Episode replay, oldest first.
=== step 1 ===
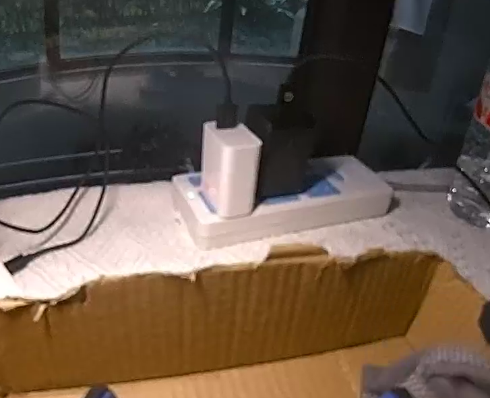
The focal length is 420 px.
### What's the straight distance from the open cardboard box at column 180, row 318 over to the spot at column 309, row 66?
I'd say 35.4 centimeters.

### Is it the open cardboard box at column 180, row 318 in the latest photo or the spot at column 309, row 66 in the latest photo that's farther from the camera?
Looks like the spot at column 309, row 66 in the latest photo.

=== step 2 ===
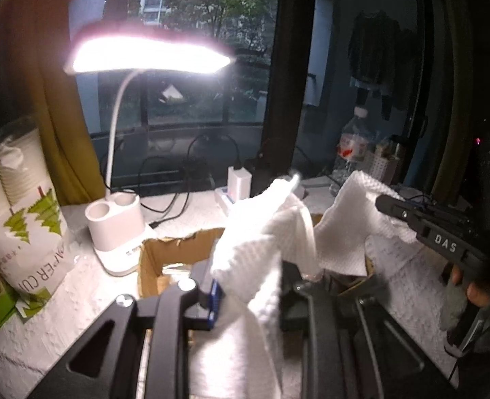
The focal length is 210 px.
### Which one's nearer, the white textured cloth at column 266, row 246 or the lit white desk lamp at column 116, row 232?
The white textured cloth is closer.

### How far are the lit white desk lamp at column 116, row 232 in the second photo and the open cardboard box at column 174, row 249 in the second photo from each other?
Best guess: 10.3 centimeters.

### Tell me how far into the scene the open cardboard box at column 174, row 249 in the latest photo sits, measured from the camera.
Approximately 23.9 centimeters.

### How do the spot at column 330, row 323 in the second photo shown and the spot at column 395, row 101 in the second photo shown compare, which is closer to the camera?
The spot at column 330, row 323 in the second photo shown is nearer the lens.

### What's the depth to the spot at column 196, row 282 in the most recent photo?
Its depth is about 8.9 centimeters.

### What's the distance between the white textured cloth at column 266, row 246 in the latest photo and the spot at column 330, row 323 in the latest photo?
Just about 4.9 centimeters.

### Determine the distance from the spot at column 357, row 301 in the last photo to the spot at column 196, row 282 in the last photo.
The distance is about 7.2 centimeters.

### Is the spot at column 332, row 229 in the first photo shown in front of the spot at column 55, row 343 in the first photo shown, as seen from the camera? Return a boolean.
false

